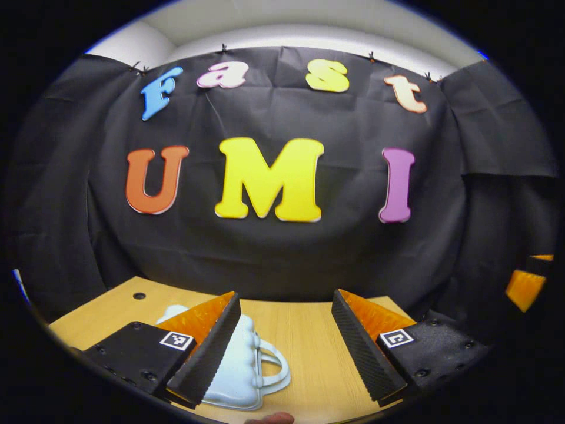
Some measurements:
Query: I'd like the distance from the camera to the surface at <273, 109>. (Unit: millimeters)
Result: 548 mm
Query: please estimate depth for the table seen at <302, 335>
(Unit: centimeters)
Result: 41.5 cm
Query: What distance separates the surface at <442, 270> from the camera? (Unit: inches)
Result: 20.7 in
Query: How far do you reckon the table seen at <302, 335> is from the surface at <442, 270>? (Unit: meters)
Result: 0.634 m
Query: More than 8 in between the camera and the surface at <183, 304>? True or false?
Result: true
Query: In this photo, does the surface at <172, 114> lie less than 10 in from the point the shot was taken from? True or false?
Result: false
